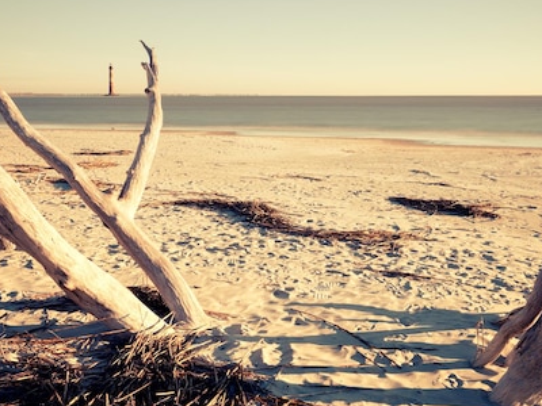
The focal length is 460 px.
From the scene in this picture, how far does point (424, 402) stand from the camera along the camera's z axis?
321cm

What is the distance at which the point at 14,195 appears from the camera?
320 cm

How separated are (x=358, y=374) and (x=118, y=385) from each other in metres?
1.77

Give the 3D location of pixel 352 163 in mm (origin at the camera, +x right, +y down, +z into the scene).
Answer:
(3191, -1542, 17881)

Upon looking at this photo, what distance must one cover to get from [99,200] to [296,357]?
214 centimetres

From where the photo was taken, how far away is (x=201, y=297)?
5090 millimetres

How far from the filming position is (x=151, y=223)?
8100mm

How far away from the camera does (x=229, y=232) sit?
7.70 meters

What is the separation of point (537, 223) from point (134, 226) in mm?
7862

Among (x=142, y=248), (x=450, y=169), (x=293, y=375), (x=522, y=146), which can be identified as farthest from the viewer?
(x=522, y=146)

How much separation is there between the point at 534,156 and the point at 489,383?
63.1 ft

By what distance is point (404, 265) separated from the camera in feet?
20.3

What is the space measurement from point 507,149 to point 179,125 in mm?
32296

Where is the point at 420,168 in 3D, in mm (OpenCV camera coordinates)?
(5310, -1217, 16253)

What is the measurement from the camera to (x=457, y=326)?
4.44 meters

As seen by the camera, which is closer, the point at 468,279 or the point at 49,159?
the point at 49,159

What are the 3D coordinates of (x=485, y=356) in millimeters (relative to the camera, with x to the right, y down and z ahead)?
(1716, 1229, 3618)

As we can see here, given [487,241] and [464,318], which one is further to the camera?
[487,241]

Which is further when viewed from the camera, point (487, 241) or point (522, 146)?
point (522, 146)

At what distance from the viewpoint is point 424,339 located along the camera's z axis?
4.17m

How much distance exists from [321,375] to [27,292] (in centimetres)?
338

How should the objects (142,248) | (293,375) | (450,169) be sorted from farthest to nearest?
(450,169) > (142,248) > (293,375)

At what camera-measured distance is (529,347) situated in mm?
2998
